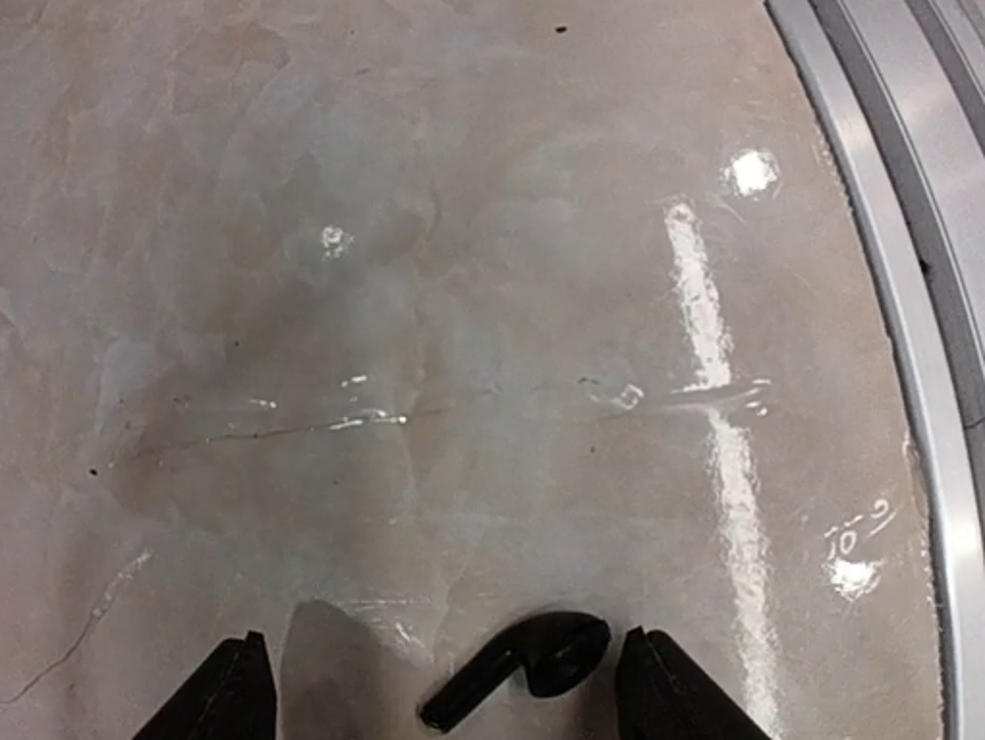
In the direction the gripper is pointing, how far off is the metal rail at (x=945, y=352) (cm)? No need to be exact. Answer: 3 cm
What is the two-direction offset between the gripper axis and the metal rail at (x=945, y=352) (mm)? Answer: 96 mm right / 38 mm up
